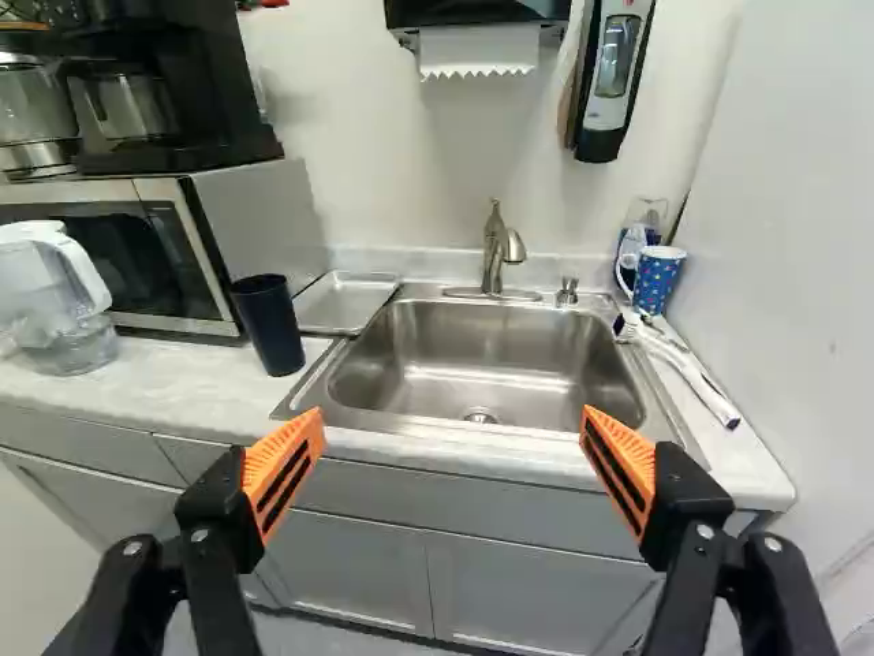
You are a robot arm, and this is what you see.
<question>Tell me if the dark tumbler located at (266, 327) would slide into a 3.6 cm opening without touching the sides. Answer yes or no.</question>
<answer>no</answer>
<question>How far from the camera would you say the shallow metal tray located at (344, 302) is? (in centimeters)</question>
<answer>Looks like 78.2 cm.</answer>
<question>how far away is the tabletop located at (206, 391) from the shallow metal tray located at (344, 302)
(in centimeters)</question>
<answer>Best guess: 33.8 cm.</answer>
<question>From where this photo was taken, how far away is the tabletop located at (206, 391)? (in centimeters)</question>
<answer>It's about 54.0 cm away.</answer>
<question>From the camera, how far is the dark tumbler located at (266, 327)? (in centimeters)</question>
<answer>About 50.7 cm.</answer>
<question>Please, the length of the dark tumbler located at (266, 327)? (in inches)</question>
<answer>I'd guess 6.7 in.</answer>
